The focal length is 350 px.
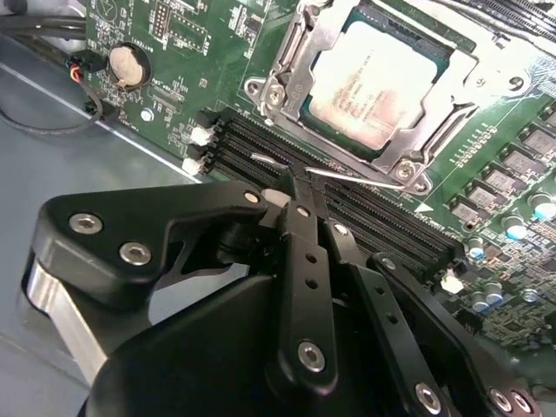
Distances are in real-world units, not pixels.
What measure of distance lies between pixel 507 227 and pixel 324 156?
0.090 metres

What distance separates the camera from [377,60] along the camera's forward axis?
5.32 inches

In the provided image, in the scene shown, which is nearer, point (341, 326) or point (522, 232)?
point (341, 326)

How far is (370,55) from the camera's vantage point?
135 millimetres

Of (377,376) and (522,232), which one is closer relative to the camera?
(377,376)

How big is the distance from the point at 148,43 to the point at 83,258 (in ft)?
0.479

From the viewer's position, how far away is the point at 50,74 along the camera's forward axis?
21.5 centimetres

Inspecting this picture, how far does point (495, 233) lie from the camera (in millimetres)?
166

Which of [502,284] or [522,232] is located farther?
[502,284]

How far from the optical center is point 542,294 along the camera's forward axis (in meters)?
0.176

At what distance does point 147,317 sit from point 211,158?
12.4 cm

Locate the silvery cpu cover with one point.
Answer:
[290,60]

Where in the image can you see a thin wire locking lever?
[365,181]

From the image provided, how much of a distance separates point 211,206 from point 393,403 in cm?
6.4

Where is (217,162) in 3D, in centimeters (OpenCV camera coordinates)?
(-3.3, -2.5, 19.3)

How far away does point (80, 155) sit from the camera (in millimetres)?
183

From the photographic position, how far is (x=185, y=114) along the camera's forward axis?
18.9 centimetres

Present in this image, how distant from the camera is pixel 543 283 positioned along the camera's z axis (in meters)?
0.173

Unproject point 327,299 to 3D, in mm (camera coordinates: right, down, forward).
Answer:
(12, 21, 80)
